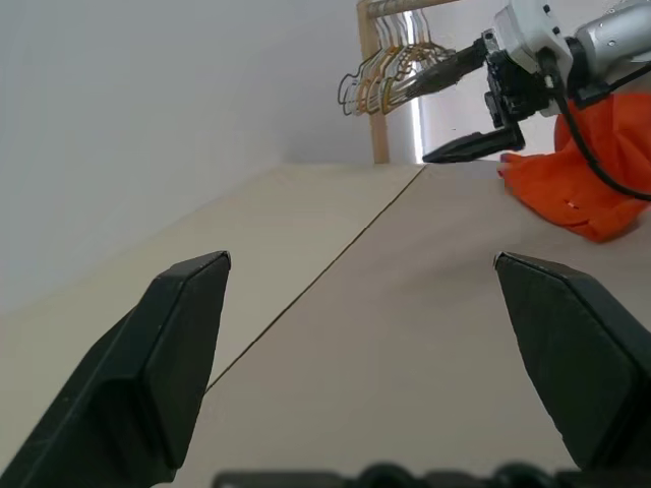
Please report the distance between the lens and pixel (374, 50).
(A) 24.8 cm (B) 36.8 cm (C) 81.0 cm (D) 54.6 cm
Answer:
(C)
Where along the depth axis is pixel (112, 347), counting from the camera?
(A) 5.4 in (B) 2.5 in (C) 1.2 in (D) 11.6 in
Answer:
(B)
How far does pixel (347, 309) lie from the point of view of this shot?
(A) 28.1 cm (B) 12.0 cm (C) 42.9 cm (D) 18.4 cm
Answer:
(C)
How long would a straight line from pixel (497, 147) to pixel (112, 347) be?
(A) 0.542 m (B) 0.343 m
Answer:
(B)
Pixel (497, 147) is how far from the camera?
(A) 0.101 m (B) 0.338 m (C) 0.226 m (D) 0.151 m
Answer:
(B)
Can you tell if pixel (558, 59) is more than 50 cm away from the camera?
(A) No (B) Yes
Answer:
(A)
